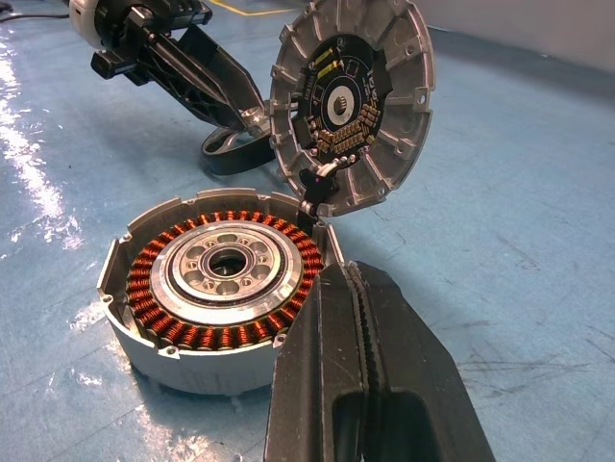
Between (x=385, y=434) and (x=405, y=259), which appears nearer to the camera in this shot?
(x=385, y=434)

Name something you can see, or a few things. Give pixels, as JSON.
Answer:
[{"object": "motor housing", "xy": [145, 338]}]

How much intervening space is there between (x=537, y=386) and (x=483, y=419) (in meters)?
0.029

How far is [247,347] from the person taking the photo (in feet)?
0.386

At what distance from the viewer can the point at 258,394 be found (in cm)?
14.2

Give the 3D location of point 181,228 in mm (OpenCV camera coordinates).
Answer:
(-55, -1, 174)

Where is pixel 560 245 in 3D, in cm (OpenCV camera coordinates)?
(14.6, 0.8, 21.3)

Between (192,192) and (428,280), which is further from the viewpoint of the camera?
(192,192)

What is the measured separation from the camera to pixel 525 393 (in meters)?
0.146

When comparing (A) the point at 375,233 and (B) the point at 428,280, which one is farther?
(A) the point at 375,233

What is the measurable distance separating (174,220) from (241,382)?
0.281 ft

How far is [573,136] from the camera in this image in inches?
12.65

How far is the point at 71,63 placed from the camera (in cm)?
42.4

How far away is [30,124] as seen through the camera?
0.305 meters

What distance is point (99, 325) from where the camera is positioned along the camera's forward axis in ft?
0.531

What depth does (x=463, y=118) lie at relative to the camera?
341 millimetres

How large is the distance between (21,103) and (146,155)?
16.4 centimetres
